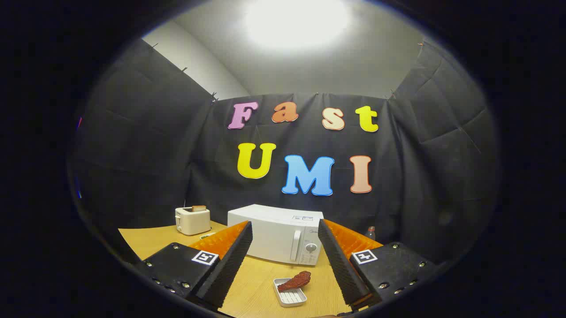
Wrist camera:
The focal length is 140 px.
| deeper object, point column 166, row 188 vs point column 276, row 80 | Point column 276, row 80 |
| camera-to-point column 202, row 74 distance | 1.33 metres |
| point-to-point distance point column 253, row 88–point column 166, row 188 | 2.48 metres |
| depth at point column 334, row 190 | 0.88 metres |
